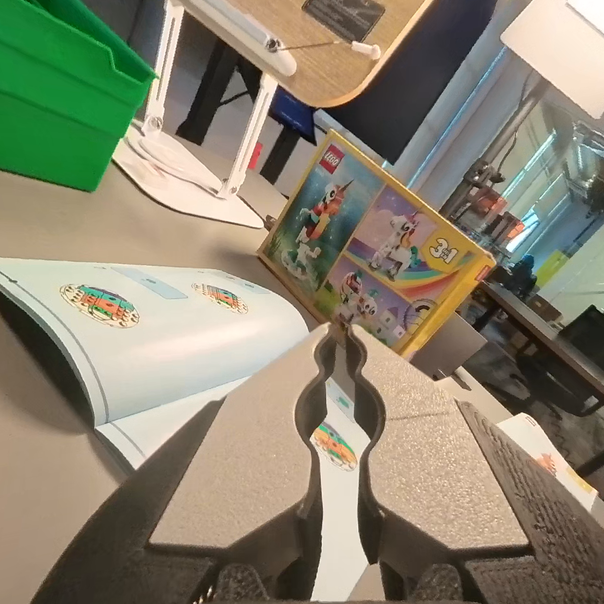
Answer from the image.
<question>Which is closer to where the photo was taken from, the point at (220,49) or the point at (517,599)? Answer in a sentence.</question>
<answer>The point at (517,599) is nearer.</answer>
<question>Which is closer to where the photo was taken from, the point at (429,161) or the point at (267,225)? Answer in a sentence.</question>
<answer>The point at (267,225) is nearer.</answer>
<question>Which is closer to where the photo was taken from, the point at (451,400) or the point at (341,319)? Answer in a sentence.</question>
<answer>The point at (451,400) is nearer.</answer>
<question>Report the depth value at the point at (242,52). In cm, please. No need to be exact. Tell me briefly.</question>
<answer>Estimated at 43 centimetres.</answer>
